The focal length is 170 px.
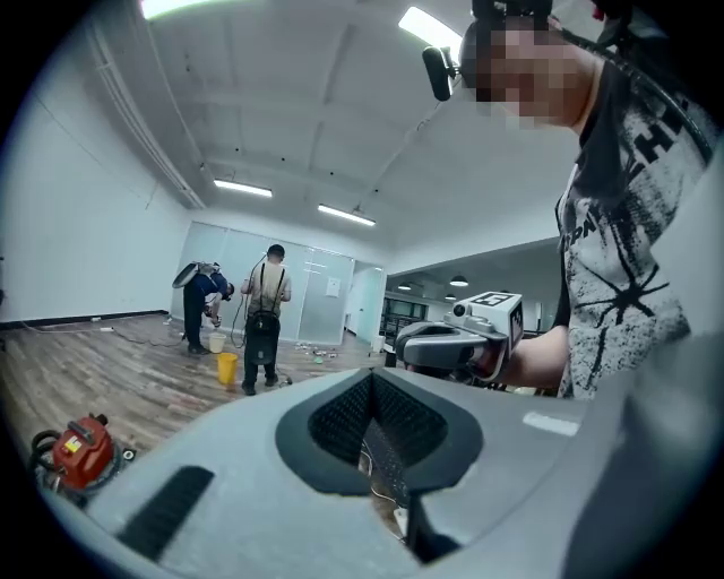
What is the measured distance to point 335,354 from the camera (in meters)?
3.596

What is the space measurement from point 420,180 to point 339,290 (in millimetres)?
3325

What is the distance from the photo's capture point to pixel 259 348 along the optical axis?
156.8 cm

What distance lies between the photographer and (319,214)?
4508mm

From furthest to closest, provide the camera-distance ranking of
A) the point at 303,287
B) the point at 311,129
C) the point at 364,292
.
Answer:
the point at 364,292, the point at 303,287, the point at 311,129

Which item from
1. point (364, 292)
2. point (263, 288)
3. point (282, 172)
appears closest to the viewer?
point (263, 288)

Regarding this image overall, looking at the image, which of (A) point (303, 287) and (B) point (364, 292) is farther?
(B) point (364, 292)

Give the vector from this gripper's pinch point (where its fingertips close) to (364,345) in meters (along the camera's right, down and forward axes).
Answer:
(-0.082, 1.726, 4.686)

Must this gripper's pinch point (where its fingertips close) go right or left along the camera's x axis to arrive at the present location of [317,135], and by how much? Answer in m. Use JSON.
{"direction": "left", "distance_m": 0.917}

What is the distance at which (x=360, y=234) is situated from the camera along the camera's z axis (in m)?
4.965

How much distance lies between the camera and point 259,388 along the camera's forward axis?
65.00 inches

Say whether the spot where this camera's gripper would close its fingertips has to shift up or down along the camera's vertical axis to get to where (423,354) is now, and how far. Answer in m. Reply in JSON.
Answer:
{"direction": "down", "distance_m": 0.022}

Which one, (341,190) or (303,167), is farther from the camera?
(341,190)

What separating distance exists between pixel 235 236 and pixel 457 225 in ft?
16.542

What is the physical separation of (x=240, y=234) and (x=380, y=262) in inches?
156.57

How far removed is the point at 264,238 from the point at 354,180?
2.662 meters

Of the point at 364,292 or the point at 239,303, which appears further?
the point at 364,292

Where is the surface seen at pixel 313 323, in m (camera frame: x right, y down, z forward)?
(-1.395, 1.034, 4.278)

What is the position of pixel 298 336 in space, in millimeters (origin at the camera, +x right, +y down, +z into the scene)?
(-1770, 1331, 4080)

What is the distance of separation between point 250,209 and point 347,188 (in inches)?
103.84

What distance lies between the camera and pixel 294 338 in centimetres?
404.0

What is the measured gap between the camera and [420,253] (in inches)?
152.93

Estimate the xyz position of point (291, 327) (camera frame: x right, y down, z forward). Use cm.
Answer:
(-192.3, 108.7, 403.2)

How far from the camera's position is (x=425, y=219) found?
12.495ft

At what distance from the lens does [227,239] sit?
3.511m

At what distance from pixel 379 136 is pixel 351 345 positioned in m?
4.855

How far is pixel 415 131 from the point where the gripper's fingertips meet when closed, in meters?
3.187
